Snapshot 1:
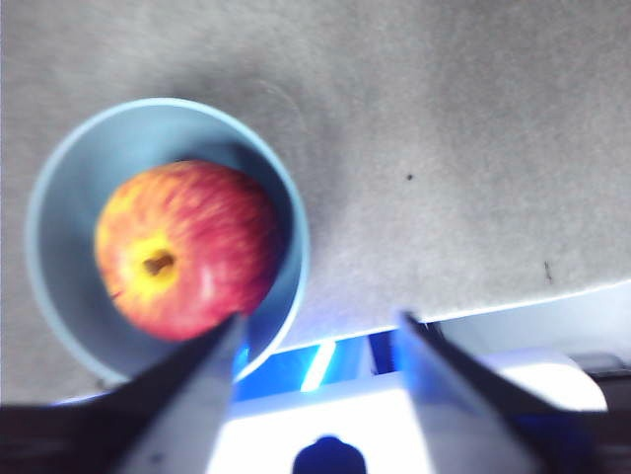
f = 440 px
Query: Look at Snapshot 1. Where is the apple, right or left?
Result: left
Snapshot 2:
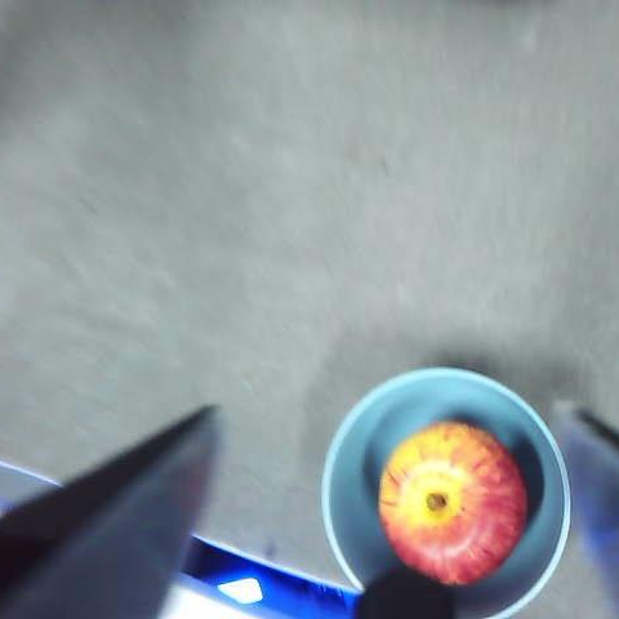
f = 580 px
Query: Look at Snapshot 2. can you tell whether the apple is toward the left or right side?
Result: right
